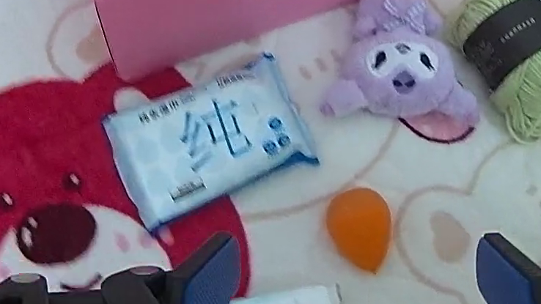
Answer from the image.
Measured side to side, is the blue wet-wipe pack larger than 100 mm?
no

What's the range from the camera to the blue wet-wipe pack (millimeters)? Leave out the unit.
333

